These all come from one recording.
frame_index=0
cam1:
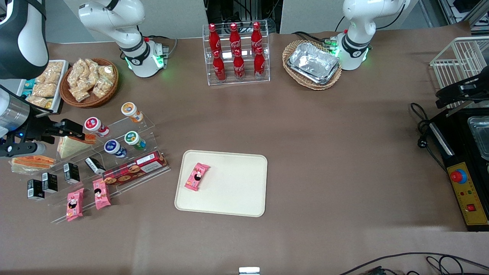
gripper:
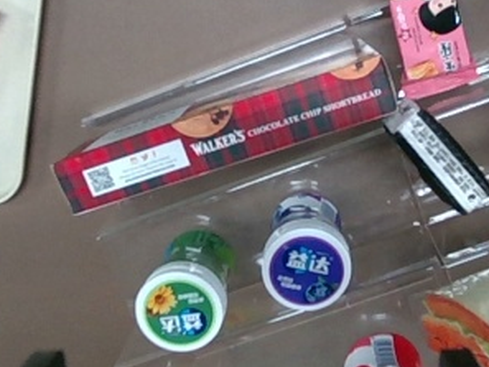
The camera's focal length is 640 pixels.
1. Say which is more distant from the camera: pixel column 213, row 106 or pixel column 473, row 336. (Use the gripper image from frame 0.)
pixel column 213, row 106
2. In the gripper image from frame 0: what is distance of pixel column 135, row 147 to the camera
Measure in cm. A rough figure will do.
approx. 44 centimetres
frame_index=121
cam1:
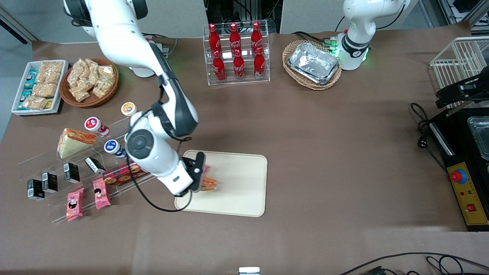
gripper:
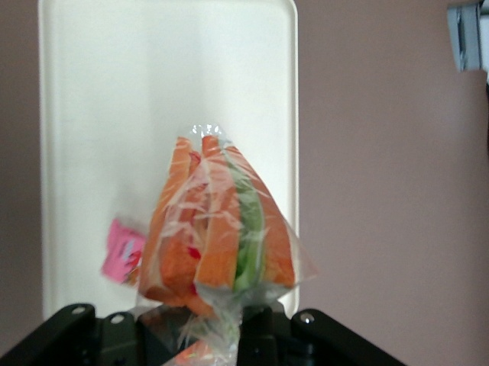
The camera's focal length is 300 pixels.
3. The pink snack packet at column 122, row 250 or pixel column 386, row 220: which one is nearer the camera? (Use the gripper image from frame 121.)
the pink snack packet at column 122, row 250
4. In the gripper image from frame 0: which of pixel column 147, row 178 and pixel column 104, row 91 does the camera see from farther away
pixel column 104, row 91
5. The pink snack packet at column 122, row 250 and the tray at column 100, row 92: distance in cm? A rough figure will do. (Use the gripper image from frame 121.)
approx. 17 centimetres
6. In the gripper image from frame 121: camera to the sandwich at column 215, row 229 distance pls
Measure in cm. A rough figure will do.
approx. 10 centimetres
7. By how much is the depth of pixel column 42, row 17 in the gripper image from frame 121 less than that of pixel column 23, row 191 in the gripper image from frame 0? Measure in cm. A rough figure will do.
27 centimetres
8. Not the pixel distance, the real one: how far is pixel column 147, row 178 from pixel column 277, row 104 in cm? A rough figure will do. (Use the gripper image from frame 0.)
approx. 10 centimetres
